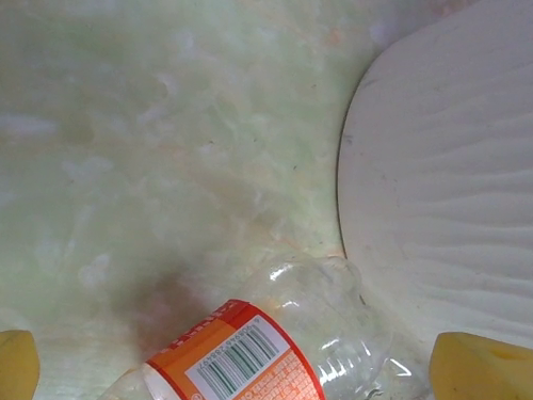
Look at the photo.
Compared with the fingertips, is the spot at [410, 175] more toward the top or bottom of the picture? Top.
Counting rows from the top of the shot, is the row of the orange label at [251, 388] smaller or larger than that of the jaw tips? Larger.
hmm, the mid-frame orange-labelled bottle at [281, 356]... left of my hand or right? Right.
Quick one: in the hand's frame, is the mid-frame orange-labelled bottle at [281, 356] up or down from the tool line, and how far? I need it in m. 0.04 m down.
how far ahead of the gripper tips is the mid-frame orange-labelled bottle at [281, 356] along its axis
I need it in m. Around 0.03 m.
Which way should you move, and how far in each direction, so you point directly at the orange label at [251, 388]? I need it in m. 0.01 m right, then 0.05 m down.
